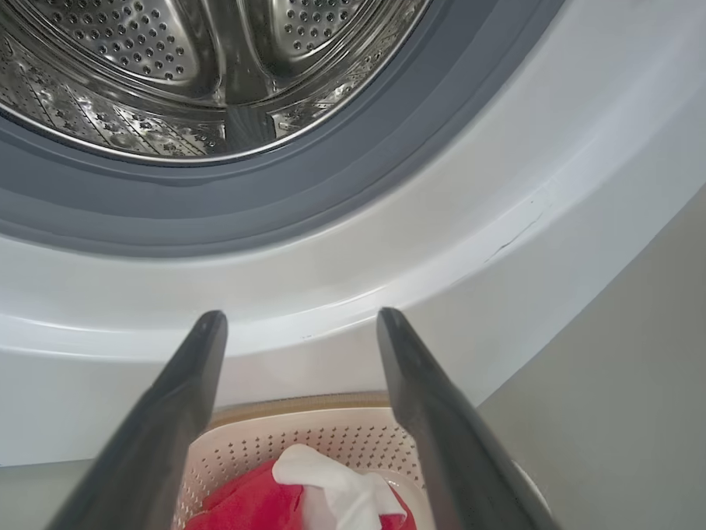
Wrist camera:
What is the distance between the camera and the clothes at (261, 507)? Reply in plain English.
Maybe 0.289 m.

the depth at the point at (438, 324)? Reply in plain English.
About 0.289 m.

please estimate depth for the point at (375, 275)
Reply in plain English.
The camera is 0.277 m from the point at (375, 275).

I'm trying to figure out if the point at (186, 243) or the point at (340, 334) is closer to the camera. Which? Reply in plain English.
I'd say the point at (186, 243).

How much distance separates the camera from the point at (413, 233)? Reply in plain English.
It's roughly 0.255 m from the lens.

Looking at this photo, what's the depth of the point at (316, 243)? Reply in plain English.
Estimated at 0.257 m.

